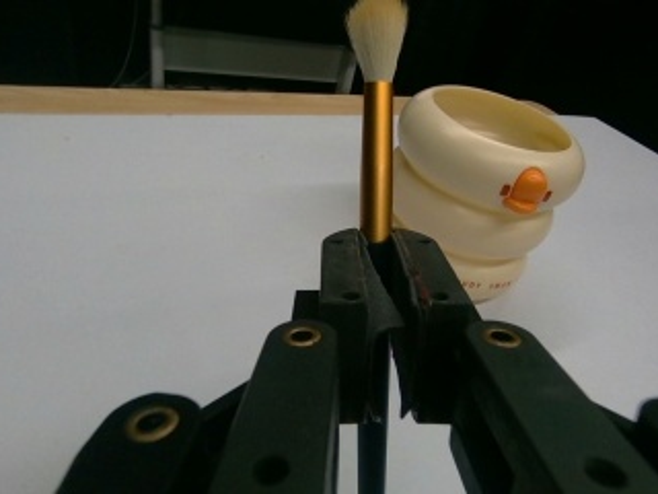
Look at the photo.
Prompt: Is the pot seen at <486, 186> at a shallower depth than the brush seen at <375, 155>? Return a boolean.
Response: false

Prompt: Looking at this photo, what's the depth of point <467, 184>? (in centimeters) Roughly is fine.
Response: 21 cm

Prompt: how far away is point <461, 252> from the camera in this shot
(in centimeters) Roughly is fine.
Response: 24 cm

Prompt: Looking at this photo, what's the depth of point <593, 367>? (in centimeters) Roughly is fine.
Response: 25 cm

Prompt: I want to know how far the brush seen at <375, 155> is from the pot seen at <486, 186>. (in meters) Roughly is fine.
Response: 0.12 m

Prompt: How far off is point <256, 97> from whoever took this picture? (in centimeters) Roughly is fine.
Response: 49 cm

